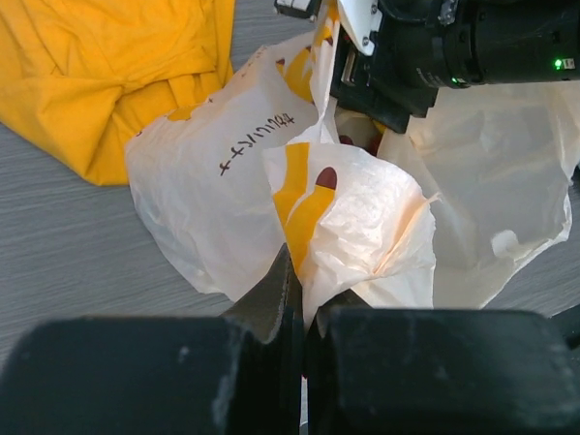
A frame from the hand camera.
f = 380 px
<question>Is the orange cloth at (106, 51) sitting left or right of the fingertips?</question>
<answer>left</answer>
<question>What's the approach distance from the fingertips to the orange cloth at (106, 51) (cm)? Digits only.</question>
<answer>26.7</answer>
